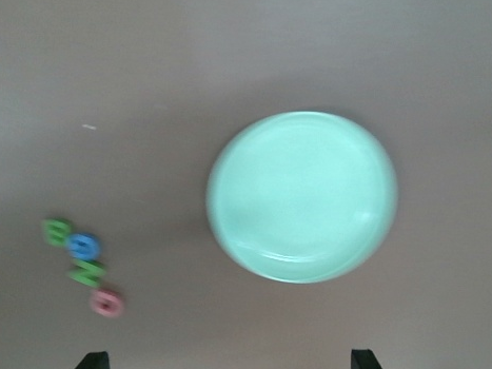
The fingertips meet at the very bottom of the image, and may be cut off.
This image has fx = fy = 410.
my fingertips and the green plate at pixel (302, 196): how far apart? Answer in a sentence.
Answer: Distance from the claw tips to the green plate is estimated at 12.6 inches.
